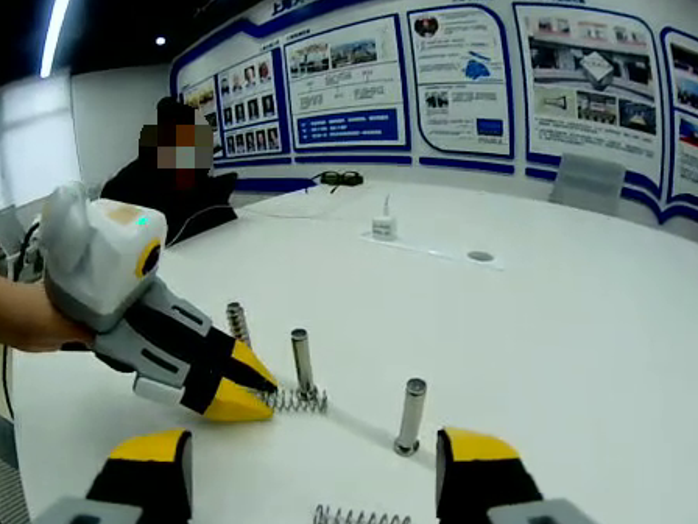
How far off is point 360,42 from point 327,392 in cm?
263.3

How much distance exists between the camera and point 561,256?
0.475 metres

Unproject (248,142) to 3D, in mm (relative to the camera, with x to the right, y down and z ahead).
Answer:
(-1076, -1326, 3316)

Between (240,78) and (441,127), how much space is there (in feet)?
7.403

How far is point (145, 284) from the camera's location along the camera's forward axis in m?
0.195

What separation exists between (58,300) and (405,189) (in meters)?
0.993

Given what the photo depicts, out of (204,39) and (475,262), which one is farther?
(204,39)

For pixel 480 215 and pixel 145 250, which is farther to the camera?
pixel 480 215

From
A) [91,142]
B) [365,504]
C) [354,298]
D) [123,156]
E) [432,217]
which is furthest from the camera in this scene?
[123,156]

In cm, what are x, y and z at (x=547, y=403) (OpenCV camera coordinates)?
(15.9, 10.6, 20.5)

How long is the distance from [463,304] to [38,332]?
39.4cm

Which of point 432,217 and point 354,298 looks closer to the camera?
point 354,298

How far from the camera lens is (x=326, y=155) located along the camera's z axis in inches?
109.81

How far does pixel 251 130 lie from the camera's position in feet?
10.531

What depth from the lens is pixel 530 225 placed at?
2.118 ft

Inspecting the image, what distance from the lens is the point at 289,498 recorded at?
152 mm

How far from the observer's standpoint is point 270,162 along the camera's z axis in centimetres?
323.9

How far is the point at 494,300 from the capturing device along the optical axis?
1.179 ft

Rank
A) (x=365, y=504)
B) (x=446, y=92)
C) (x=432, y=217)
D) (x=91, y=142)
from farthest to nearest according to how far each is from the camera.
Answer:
(x=91, y=142) > (x=446, y=92) > (x=432, y=217) > (x=365, y=504)

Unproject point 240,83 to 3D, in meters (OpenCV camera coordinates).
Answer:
(-1.117, -1.955, 3.032)

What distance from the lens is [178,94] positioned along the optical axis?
12.472 ft

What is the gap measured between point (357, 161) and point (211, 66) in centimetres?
236.3

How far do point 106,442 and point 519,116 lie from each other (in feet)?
7.494
